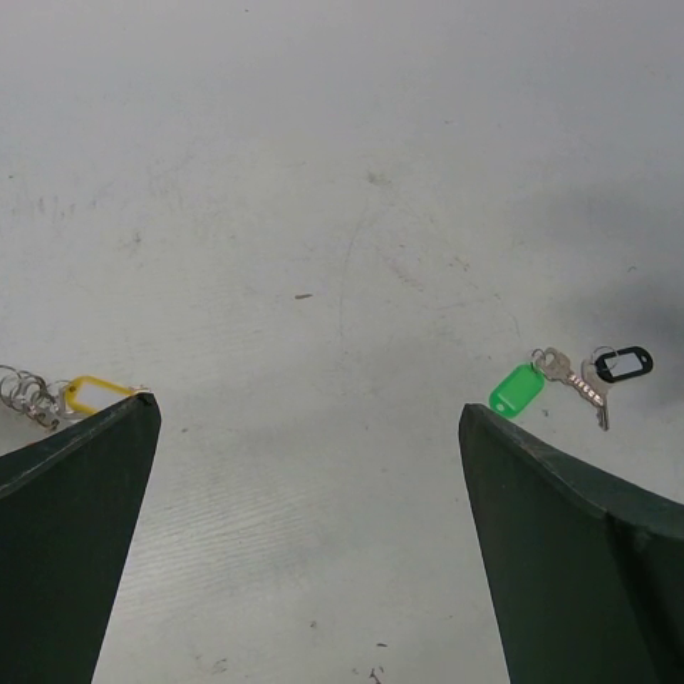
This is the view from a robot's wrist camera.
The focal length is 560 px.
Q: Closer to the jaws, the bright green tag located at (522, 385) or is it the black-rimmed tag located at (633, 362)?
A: The bright green tag
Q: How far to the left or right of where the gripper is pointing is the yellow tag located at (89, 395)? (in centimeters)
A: 14.0 centimeters to the left
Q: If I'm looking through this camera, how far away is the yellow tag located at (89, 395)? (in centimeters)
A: 34.0 centimeters
